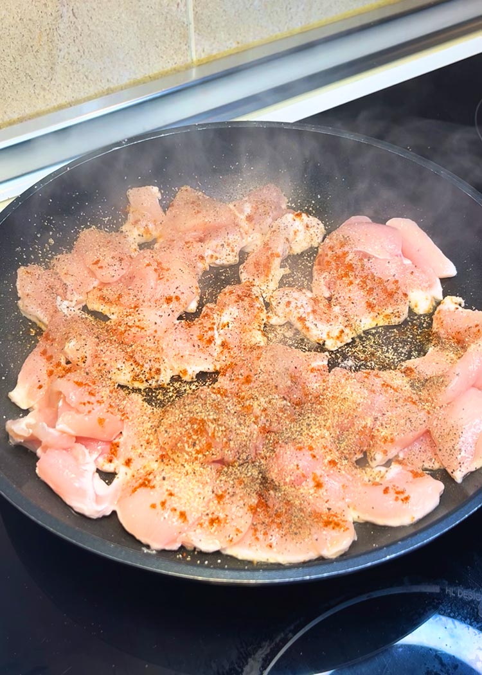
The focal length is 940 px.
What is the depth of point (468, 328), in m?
0.573
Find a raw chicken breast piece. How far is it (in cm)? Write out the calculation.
Location: (78, 481)
Opposite edges: (42, 451), (112, 509)
Size in pixels = √((112 - 42)² + (509 - 451)²) = 91 px
True size ≈ 4.8 cm
Distance = focal length × true size / size in pixels = 940 × 4.8 / 91 = 49.6 cm
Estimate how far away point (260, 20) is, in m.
0.692
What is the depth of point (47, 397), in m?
0.535
